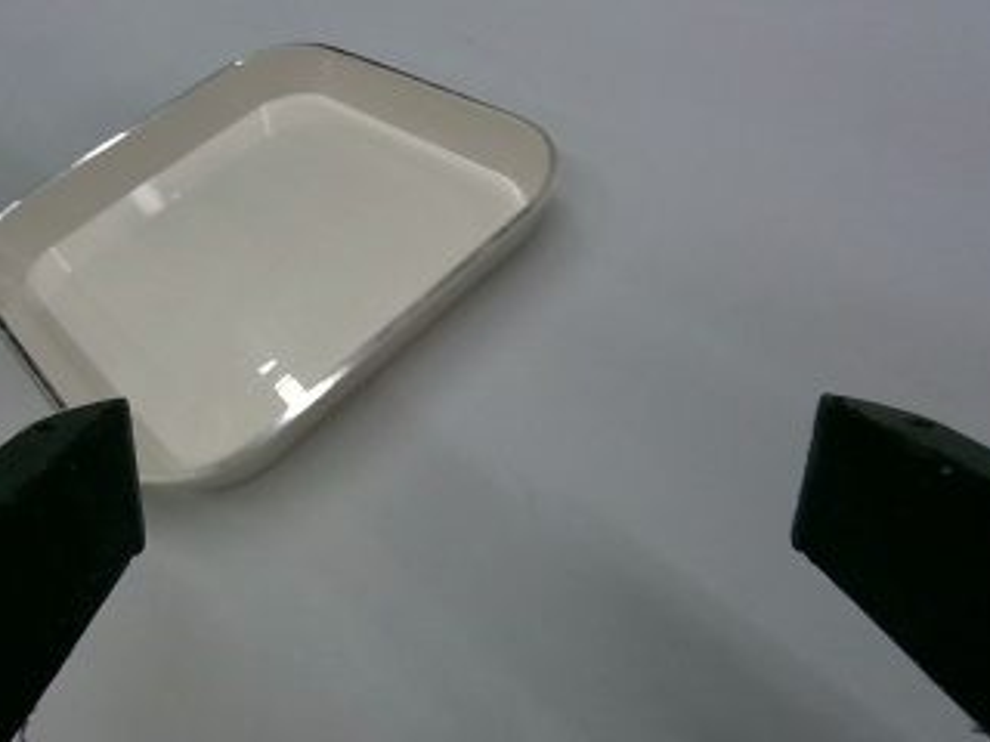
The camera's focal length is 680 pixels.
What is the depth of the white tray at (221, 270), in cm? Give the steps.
Physical span ≈ 15.2 cm
Edge pixels: (58, 404), (422, 84)
Span in the image = √((422 − 58)² + (404 − 84)²) = 485 px
Depth = focal length × physical span ÷ span in the image = 680 × 15.2 ÷ 485 = 21.3 cm
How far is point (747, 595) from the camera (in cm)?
12.7
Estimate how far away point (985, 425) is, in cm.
13.8
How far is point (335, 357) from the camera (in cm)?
18.0
